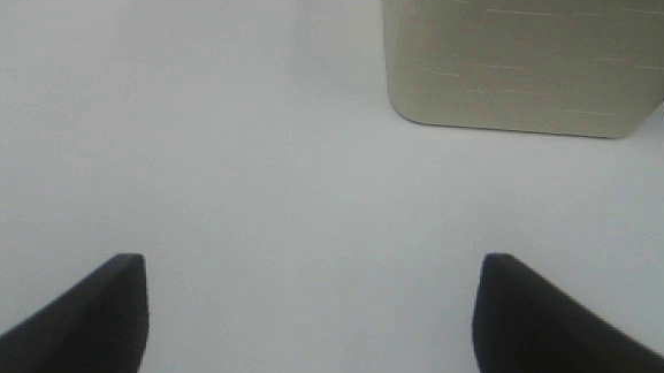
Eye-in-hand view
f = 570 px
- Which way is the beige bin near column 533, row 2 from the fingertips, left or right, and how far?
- 0.127 m right
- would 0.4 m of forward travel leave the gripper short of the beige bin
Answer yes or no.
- no
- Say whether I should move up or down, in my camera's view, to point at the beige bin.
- up
